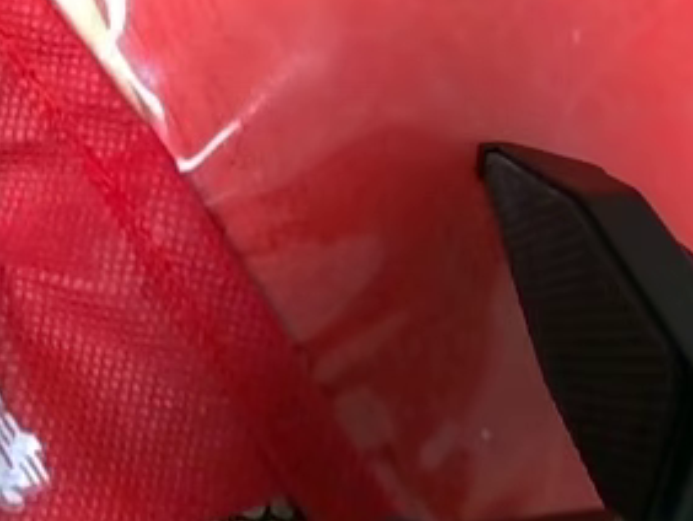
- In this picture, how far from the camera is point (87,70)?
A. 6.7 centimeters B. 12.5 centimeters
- B
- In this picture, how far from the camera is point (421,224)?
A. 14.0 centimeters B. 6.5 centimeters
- A
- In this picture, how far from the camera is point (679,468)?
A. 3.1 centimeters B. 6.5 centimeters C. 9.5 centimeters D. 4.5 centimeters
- C
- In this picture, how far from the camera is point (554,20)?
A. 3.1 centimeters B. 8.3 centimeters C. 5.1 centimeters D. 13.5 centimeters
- D
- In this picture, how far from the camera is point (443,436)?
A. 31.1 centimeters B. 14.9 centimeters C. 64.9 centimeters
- B
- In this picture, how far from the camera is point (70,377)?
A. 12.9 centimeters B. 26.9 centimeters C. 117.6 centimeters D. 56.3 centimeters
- A
